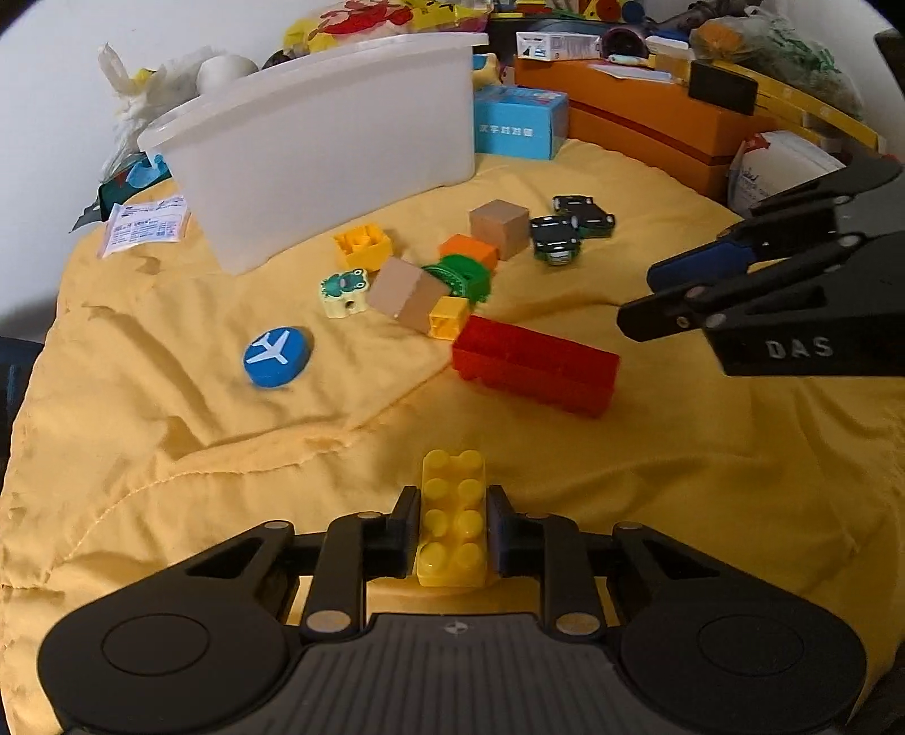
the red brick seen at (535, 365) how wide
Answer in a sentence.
Edge to edge, the red brick seen at (535, 365) spans 1.2 in.

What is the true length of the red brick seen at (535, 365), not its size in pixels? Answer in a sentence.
The object referred to as the red brick seen at (535, 365) is roughly 2.9 in long.

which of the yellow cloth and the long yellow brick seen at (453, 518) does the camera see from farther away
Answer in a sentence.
Looking at the yellow cloth and the long yellow brick seen at (453, 518), the one further back is the yellow cloth.

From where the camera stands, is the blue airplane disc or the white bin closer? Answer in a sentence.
Checking the blue airplane disc against the white bin, the one with less depth is the blue airplane disc.

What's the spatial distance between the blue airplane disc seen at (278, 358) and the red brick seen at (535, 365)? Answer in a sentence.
The real-world distance between the blue airplane disc and the red brick seen at (535, 365) is approximately 5.5 in.

